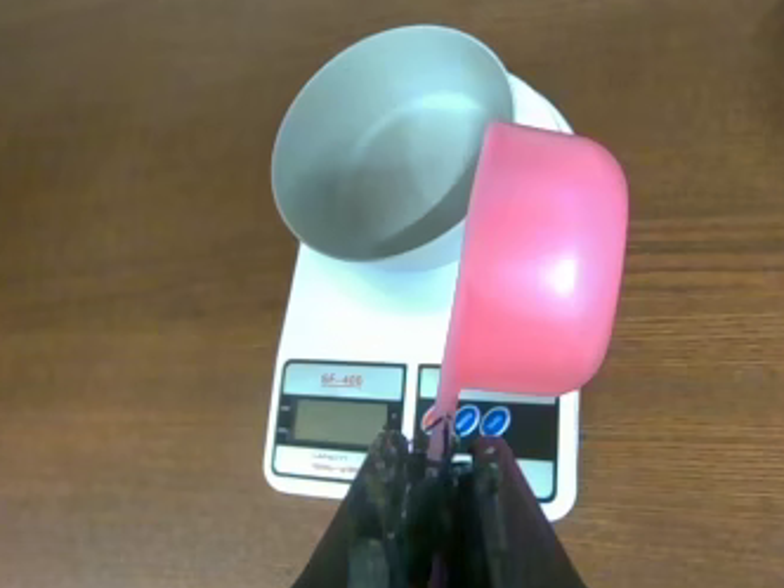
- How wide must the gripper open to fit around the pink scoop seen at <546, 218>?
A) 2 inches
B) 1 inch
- B) 1 inch
